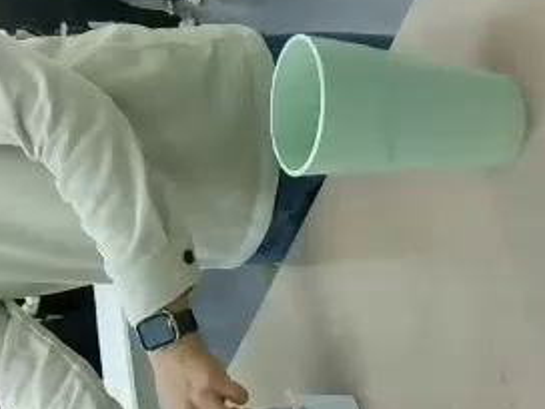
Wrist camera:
Q: How wide does the pale green cup measure? Roughly is fine. Say it as you would aloud.
A: seven centimetres
